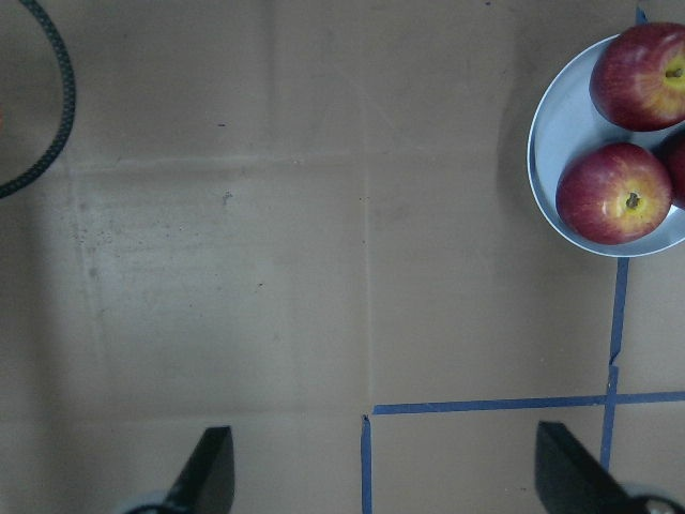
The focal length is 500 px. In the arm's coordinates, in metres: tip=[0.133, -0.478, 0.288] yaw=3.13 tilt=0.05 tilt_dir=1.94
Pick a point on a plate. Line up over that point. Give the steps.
Plate: pixel (567, 129)
Going straight down, the gripper lands at: (354, 274)
Error right in the image ≈ 0.183 m
Error up in the image ≈ 0.121 m
Image right, in the arm's axes = (cos(yaw), sin(yaw)) = (cos(3.13), sin(3.13)) = (-1.000, 0.012)
Image up, in the arm's axes = (-sin(yaw), cos(yaw)) = (-0.012, -1.000)
Move = error right * image right + error up * image up = 0.183 * (-1.000, 0.012) + 0.121 * (-0.012, -1.000) = (-0.184, -0.119) m
New position = tip + move = (0.133, -0.478) + (-0.184, -0.119) = (-0.051, -0.597) m
Distance to move = sqrt((-0.184)^2 + (-0.119)^2) = 0.219 m
Lined up already (within 0.02 m)? 0.219 >= 0.02, so no
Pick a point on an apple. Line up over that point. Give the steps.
Apple: pixel (614, 190)
Going straight down, the gripper lands at: (354, 274)
Error right in the image ≈ 0.191 m
Error up in the image ≈ 0.071 m
Image right, in the arm's axes = (cos(yaw), sin(yaw)) = (cos(3.13), sin(3.13)) = (-1.000, 0.012)
Image up, in the arm's axes = (-sin(yaw), cos(yaw)) = (-0.012, -1.000)
Move = error right * image right + error up * image up = 0.191 * (-1.000, 0.012) + 0.071 * (-0.012, -1.000) = (-0.192, -0.069) m
New position = tip + move = (0.133, -0.478) + (-0.192, -0.069) = (-0.059, -0.547) m
Distance to move = sqrt((-0.192)^2 + (-0.069)^2) = 0.204 m
Lined up already (within 0.02 m)? 0.204 >= 0.02, so no
